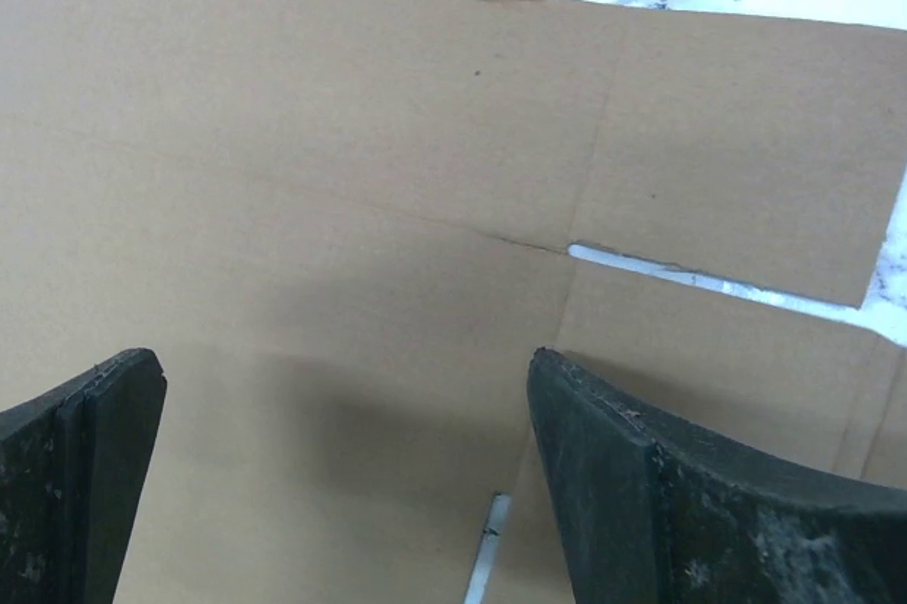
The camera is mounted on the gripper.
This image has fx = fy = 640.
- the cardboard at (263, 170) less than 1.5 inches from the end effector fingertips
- no
